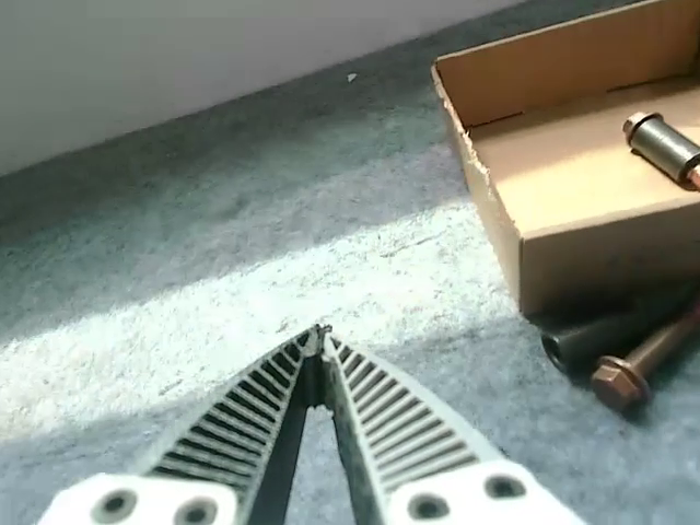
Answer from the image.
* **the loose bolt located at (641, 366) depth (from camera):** 180 mm.
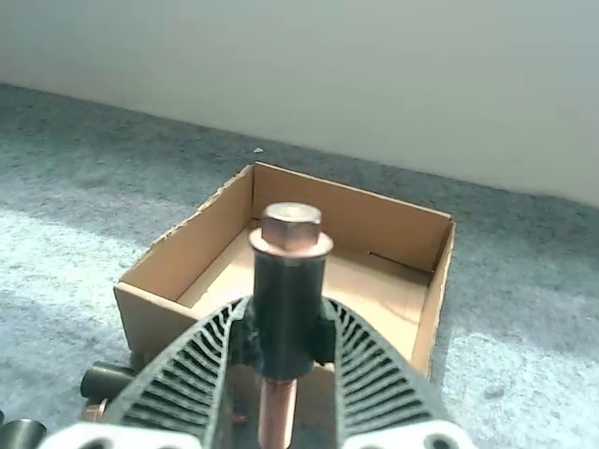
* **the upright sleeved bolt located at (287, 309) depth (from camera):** 110 mm.
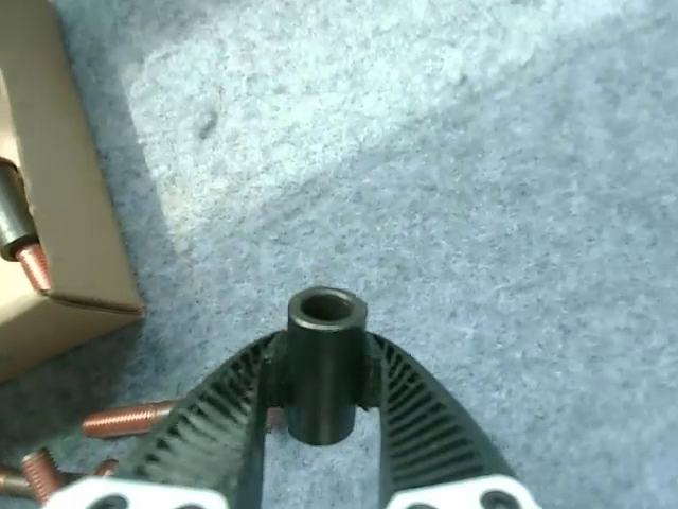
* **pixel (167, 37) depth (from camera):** 205 mm.
